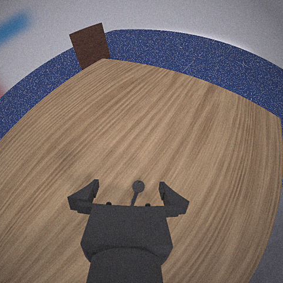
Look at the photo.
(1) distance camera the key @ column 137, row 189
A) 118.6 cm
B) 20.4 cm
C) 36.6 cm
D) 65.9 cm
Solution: B
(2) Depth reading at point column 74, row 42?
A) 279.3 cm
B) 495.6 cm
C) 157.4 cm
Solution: C
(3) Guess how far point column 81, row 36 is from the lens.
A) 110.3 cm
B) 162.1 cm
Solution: B
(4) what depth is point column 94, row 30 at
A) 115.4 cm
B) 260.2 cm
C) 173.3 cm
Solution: C
